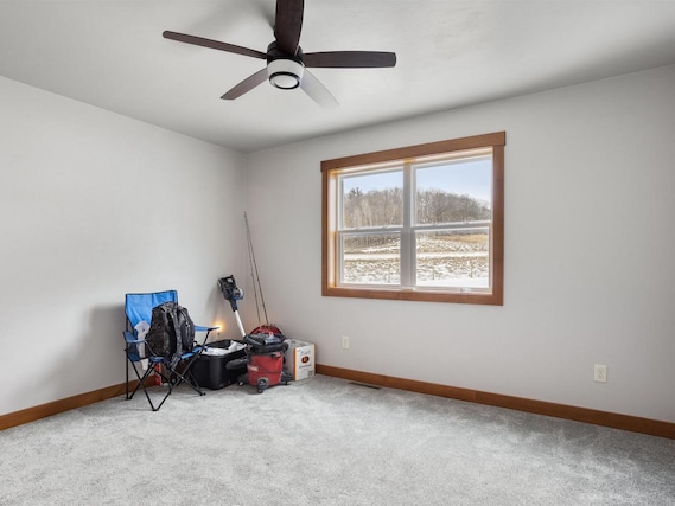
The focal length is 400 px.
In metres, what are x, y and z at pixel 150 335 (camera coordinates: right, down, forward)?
(-1.53, 0.68, 3.36)

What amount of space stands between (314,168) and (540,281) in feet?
8.25

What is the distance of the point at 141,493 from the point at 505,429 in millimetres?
2295

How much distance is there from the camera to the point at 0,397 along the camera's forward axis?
2.93 metres

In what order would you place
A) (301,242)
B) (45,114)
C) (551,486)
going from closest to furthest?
(551,486) < (45,114) < (301,242)

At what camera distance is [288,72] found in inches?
85.6

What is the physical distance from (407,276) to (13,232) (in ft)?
10.4

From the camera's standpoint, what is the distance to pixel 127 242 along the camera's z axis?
3788 millimetres

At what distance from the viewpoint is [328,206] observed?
427 cm

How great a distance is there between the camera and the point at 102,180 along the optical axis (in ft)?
11.8

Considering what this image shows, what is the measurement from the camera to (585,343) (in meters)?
2.89

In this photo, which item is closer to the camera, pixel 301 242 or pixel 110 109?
pixel 110 109

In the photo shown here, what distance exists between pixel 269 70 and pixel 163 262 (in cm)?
257

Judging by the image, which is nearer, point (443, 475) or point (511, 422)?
point (443, 475)

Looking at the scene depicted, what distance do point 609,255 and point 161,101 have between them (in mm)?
3691

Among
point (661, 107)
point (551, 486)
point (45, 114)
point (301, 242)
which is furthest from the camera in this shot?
point (301, 242)

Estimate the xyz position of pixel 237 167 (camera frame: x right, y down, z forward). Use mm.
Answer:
(-1201, -1036, 4909)

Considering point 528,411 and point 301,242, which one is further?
point 301,242

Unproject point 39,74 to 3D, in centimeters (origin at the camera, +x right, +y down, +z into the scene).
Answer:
(-211, -127, 294)

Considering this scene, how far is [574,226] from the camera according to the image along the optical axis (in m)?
2.94

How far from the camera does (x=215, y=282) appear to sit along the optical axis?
15.1 ft

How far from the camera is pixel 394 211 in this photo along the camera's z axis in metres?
3.98

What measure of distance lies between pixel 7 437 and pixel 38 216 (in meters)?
1.58
